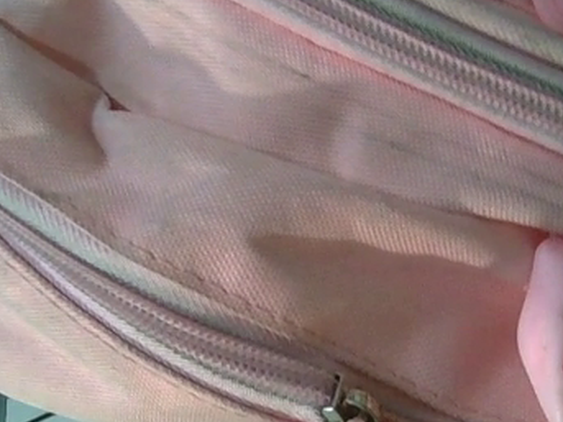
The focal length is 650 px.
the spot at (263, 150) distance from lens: 12.8 cm
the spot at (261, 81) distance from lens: 13.1 cm
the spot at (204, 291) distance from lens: 11.4 cm
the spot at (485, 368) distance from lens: 12.3 cm
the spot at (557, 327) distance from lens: 11.6 cm
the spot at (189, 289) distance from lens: 11.5 cm
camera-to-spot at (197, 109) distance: 13.3 cm
